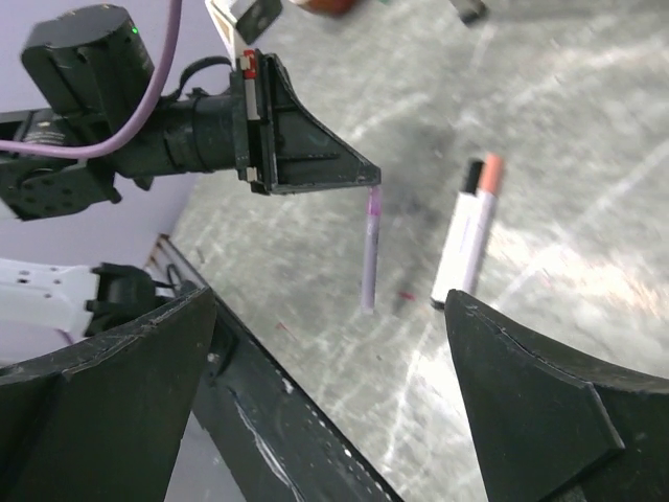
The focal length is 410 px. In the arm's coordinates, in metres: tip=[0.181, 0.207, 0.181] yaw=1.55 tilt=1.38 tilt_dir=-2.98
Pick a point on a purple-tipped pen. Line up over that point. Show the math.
Purple-tipped pen: at (368, 293)
Spot straight below the gripper: (529, 359)
Gap right in the image ~ -0.111 m
Gap up in the image ~ 0.065 m
Image right, in the arm's axes = (cos(yaw), sin(yaw)) = (cos(1.55), sin(1.55)) = (0.021, 1.000)
Image up, in the arm's axes = (-sin(yaw), cos(yaw)) = (-1.000, 0.021)
Move = gap right * image right + gap up * image up = -0.111 * (0.021, 1.000) + 0.065 * (-1.000, 0.021) = (-0.067, -0.110) m
Goal = tip + move = (0.181, 0.207) + (-0.067, -0.110) = (0.114, 0.097) m
Length of the move = sqrt((-0.067)**2 + (-0.110)**2) = 0.129 m
Lined up before the move (within 0.02 m)? 0.129 >= 0.02, so no
